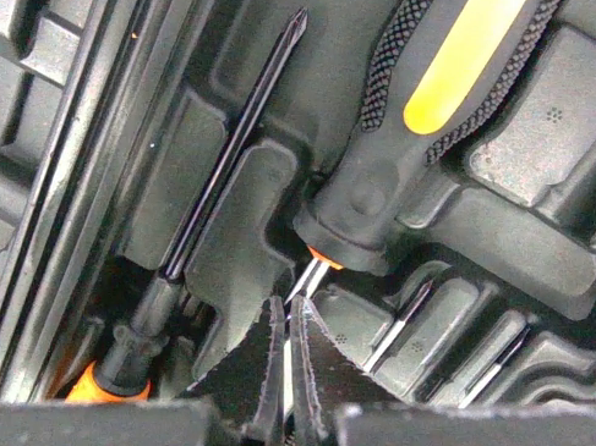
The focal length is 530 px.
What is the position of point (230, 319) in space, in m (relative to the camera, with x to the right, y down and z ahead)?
(-0.019, 0.027, 0.146)

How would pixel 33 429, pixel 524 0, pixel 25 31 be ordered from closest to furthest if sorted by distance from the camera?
pixel 33 429 → pixel 524 0 → pixel 25 31

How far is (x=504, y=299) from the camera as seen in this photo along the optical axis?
13.2 cm

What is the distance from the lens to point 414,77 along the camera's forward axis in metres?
0.11

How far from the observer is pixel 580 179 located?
12.0 centimetres

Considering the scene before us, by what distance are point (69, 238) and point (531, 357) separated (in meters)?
0.13

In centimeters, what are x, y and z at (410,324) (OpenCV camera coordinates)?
(2.9, 2.7, 13.7)

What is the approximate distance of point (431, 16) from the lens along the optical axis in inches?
4.11

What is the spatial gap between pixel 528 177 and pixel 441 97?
0.098 ft

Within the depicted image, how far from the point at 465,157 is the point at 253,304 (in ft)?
0.22

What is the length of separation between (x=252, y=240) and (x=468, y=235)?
2.14 inches

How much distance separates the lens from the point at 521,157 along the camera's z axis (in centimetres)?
11.9

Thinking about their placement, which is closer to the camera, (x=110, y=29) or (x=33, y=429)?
(x=33, y=429)

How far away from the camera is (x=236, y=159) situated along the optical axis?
13.1cm

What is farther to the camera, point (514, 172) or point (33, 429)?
point (514, 172)

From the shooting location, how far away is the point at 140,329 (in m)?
0.15

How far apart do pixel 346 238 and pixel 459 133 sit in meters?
0.03

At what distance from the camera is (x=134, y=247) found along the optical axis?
0.15 m

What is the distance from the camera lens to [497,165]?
0.12m

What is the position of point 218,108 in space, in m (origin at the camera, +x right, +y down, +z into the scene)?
(-0.019, -0.028, 0.130)

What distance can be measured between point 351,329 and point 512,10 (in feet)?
0.27

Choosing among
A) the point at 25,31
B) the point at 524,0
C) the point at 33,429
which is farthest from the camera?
the point at 25,31

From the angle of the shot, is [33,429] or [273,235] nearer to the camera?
[33,429]
